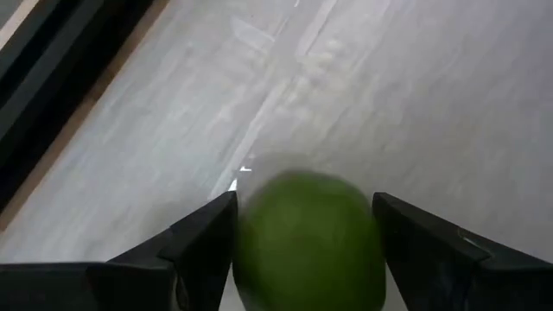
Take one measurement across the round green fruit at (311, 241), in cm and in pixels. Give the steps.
Physical size ≈ 4.7 cm
Endpoints: (237, 241), (380, 241)
Size in pixels = 380 - 237 = 143 px
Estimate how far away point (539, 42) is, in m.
0.117
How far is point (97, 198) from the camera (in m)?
0.106
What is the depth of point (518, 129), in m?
0.115
